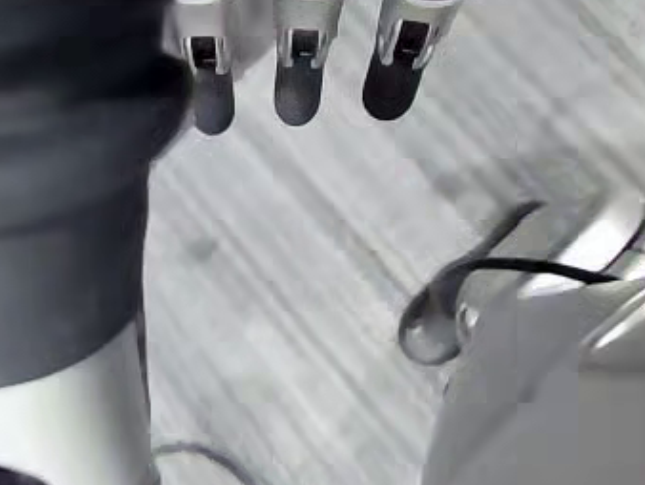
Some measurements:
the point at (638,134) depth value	576 mm
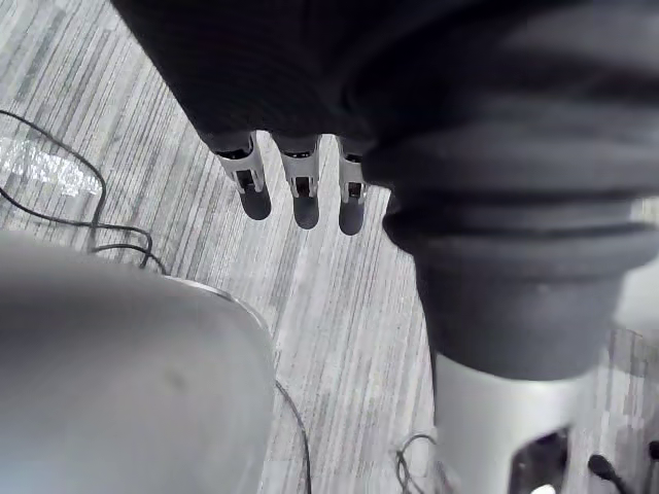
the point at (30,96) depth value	477 mm
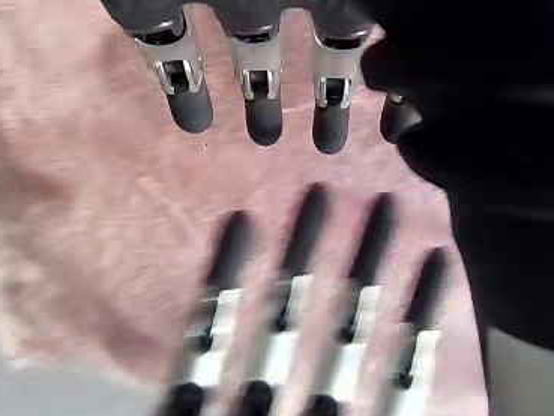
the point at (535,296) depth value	65 mm
